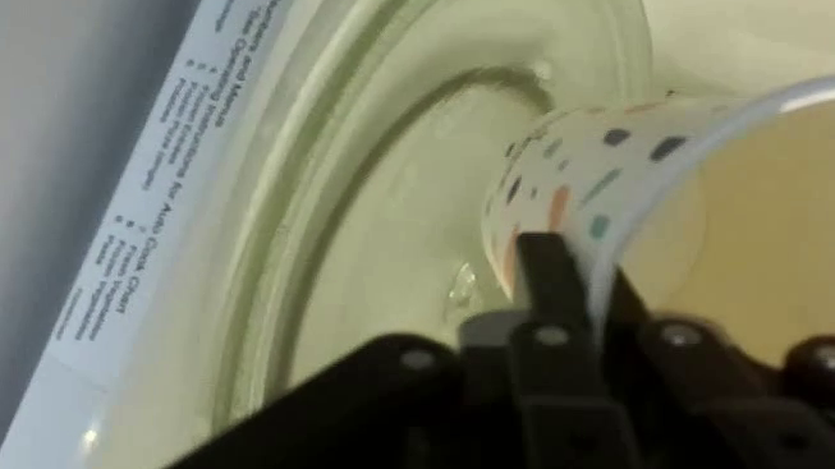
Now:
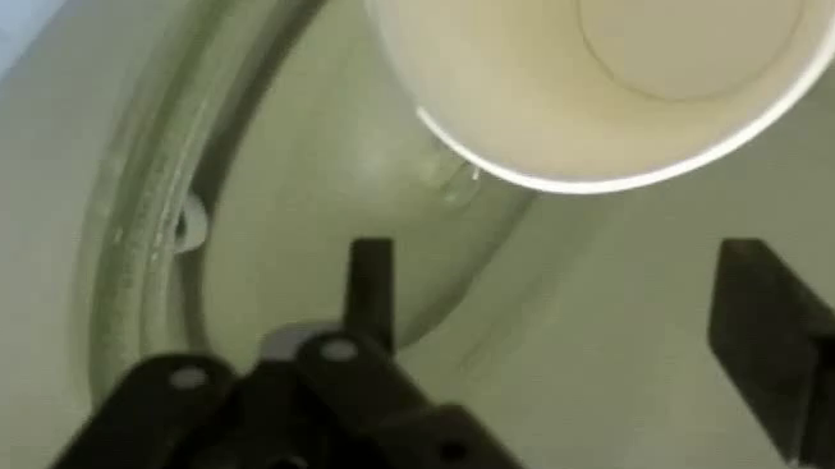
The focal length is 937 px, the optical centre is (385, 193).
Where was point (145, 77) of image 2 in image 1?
[207, 376]
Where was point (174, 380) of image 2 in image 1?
on the gripper
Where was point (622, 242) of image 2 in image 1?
hidden
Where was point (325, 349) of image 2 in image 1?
on the gripper
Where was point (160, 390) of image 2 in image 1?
on the gripper
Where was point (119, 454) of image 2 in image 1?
on the gripper
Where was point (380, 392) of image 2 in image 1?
on the gripper
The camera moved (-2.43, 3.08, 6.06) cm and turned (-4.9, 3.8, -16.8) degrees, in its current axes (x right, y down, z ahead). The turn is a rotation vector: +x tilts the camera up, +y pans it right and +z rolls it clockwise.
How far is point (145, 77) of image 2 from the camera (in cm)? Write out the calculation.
Same point in image 1: (207, 376)
Lens distortion: small
With the camera's turn undone = (207, 376) rotated by (4.9, -3.8, 16.8) degrees = (111, 229)
Shift in y = 229 − 77 = 152 px
Pixels from centre = 229 − 193 = 36 px
Depth = (focal length × move down − pixels from centre × move ahead) / shift = (937 × 3.08 − 36 × 6.06) / 152 = (2885.96 − 218.16) / 152 = 2667.8 / 152 = 17.6 cm
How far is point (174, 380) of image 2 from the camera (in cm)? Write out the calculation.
Same point in image 1: it moves with the camera, so can't triangulate
Depth by eye ≈ 11.4 cm
